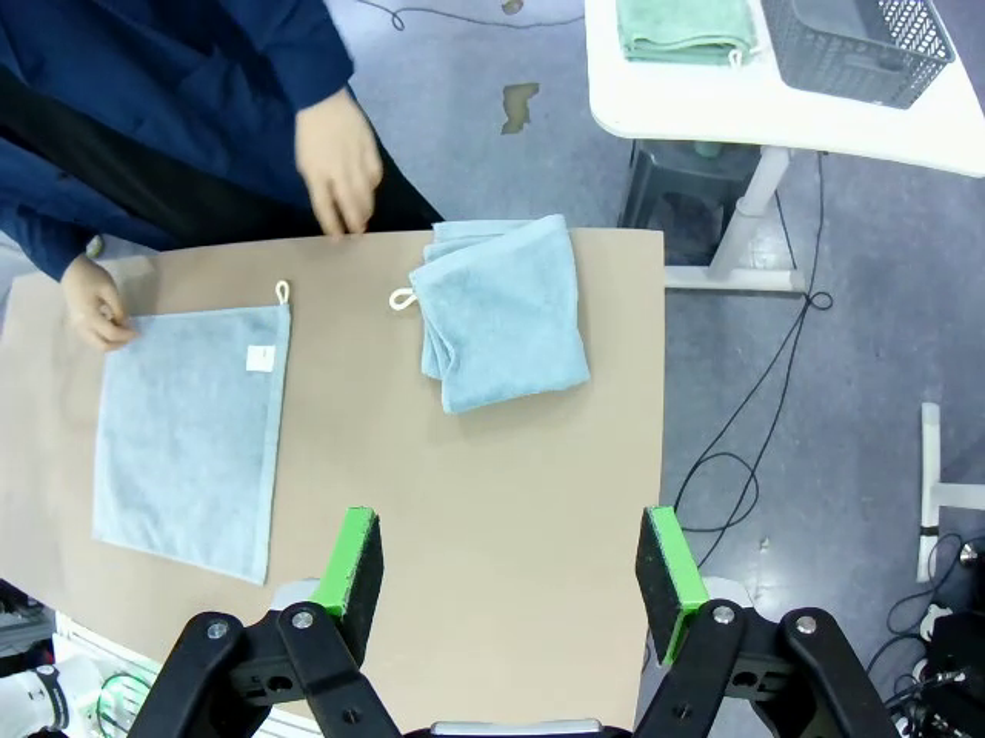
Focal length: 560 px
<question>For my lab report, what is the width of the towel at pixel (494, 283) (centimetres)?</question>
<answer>16.1 centimetres</answer>
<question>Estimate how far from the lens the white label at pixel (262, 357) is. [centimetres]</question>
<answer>64.9 centimetres</answer>
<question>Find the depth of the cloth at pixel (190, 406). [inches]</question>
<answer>26.1 inches</answer>
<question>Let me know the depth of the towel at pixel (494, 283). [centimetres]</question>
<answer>57.6 centimetres</answer>
